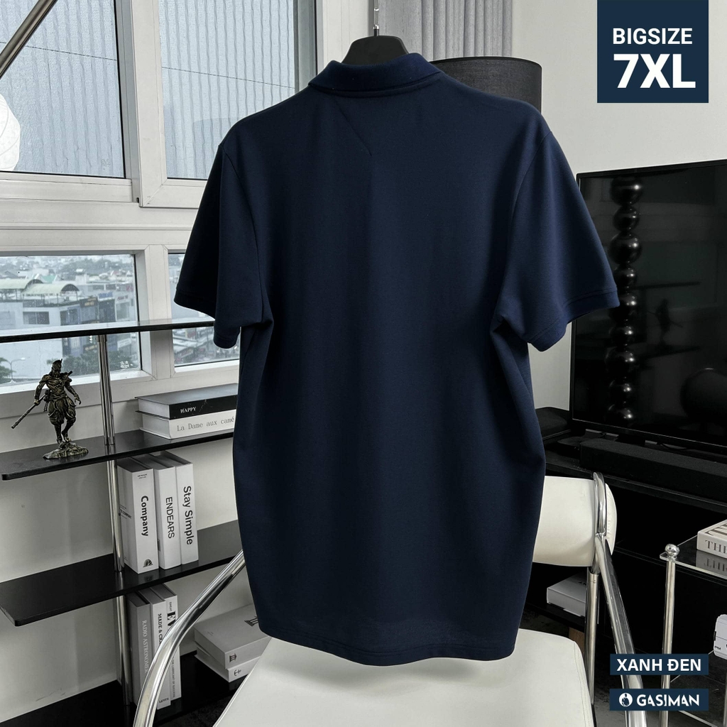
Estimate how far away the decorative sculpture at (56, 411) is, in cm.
155.7
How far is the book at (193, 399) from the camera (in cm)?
183.9
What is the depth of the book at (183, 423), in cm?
183.6
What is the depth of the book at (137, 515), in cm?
172.6
